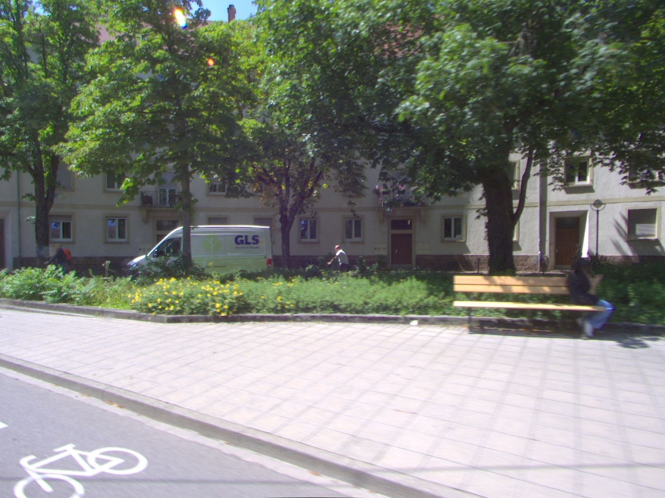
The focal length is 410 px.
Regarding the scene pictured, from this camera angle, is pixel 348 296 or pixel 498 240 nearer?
pixel 348 296

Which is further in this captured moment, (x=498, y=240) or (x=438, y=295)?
(x=498, y=240)

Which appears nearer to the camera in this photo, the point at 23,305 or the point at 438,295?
the point at 438,295

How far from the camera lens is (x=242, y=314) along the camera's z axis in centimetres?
771

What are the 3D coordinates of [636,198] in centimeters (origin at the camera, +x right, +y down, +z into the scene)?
(1632, -259, 2289)

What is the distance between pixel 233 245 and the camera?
16.0 meters

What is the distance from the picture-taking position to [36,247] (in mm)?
23041

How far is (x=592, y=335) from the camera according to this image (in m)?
6.06

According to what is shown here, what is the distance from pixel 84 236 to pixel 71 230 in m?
0.82

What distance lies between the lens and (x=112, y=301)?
9838mm

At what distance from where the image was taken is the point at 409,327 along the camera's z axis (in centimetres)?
691

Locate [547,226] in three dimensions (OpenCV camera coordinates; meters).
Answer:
(12.59, -1.25, 24.68)

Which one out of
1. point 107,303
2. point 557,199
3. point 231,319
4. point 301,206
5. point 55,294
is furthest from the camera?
point 557,199

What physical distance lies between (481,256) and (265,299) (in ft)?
68.0

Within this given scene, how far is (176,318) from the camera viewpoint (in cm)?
755

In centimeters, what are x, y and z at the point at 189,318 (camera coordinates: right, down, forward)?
(-270, 127, 756)

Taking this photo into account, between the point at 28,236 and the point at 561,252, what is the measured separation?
3136 centimetres

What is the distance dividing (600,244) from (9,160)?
103 ft

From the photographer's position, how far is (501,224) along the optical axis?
11.8 m

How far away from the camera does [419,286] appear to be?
27.2 ft

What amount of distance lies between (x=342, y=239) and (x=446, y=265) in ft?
26.0

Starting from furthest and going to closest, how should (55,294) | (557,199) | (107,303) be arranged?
(557,199) > (55,294) > (107,303)

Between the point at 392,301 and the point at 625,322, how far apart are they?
3.59 metres
